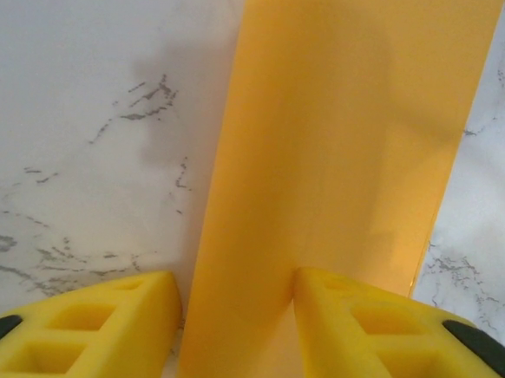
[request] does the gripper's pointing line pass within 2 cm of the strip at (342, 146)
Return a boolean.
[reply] false
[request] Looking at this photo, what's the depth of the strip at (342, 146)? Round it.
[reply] about 10 cm
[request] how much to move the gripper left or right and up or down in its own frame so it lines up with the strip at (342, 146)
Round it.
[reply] 3 cm right, 3 cm up
